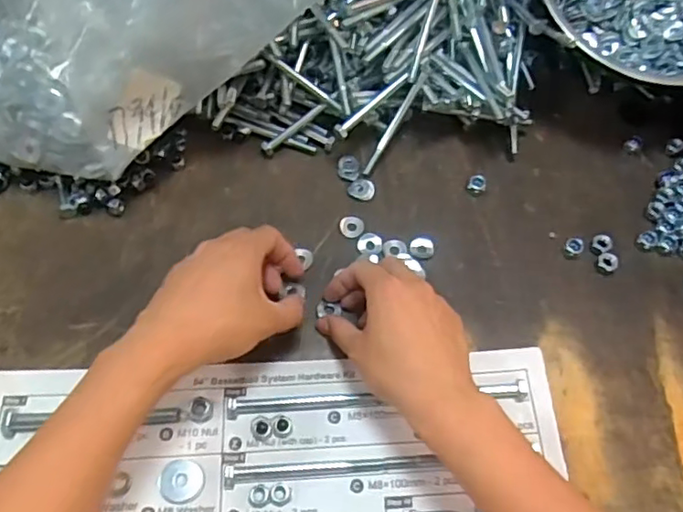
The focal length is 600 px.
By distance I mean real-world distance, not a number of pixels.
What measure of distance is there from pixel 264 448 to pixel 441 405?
13.4 cm

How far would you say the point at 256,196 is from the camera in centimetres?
52.0

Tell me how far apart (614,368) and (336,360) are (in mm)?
213

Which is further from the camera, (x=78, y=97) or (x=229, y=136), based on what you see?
(x=229, y=136)

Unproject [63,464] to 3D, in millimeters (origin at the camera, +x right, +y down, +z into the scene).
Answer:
(-138, 103, 304)

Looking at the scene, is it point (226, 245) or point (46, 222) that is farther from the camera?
point (46, 222)

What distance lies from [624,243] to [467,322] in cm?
15.8

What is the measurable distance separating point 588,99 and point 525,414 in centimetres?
32.7

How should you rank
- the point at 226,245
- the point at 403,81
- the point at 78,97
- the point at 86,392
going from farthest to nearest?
the point at 403,81, the point at 78,97, the point at 226,245, the point at 86,392

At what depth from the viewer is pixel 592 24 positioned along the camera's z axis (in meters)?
0.558

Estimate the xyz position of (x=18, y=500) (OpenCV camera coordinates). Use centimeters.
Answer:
(-15.1, 11.5, 28.7)

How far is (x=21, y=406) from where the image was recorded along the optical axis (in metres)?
0.419

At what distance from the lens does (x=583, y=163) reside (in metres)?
0.548

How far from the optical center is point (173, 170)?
1.730 ft

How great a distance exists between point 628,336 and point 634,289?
44 mm

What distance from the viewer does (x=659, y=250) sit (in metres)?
0.505

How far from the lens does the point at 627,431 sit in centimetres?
43.6

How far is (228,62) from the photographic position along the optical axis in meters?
0.483

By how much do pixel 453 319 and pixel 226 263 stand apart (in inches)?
6.17

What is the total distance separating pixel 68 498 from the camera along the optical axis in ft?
0.989

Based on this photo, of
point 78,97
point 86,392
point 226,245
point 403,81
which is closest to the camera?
point 86,392

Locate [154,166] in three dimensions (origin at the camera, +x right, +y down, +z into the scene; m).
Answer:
(-0.159, -0.076, 0.521)
